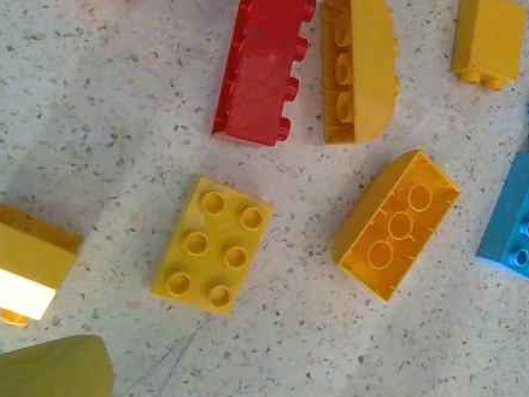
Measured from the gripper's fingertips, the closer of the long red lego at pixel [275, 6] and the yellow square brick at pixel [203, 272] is the yellow square brick.
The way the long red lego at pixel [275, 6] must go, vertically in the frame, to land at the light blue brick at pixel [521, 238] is down.
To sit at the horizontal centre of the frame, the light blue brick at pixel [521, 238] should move left.
